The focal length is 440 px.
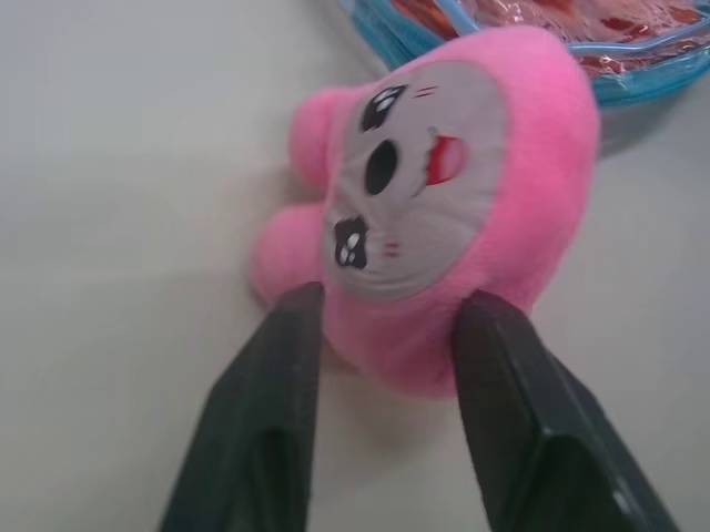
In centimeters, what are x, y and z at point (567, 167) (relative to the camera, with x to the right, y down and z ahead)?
(4.5, -2.1, 9.3)

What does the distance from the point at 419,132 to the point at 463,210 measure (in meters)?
0.025

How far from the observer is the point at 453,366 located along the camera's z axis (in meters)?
0.094

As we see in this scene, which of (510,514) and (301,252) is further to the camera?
(301,252)

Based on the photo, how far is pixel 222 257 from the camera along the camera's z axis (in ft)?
0.459

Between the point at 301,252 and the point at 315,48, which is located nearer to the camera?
the point at 301,252

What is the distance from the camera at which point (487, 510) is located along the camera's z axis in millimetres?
75

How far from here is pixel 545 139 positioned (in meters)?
0.090

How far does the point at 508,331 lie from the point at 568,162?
4.3 centimetres

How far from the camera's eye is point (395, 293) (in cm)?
9.5

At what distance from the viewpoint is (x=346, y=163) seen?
0.124 metres

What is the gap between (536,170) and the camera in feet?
0.291

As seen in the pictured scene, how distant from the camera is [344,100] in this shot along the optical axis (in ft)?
0.476

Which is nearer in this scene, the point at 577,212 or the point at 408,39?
the point at 577,212

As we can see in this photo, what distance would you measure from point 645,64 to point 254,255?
0.194 metres

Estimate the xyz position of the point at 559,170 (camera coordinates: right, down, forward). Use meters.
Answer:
(0.043, -0.021, 0.092)

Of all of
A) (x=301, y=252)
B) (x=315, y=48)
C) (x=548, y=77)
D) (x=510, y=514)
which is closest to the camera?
(x=510, y=514)

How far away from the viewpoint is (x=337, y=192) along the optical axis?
0.125 m

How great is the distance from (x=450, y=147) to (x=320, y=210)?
0.186 ft

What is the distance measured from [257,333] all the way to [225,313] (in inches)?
2.30

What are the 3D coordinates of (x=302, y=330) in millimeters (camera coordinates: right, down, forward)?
(-9, 11, 77)

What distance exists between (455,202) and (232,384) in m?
0.055

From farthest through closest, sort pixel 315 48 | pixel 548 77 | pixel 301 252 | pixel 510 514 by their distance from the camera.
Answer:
pixel 315 48, pixel 301 252, pixel 548 77, pixel 510 514
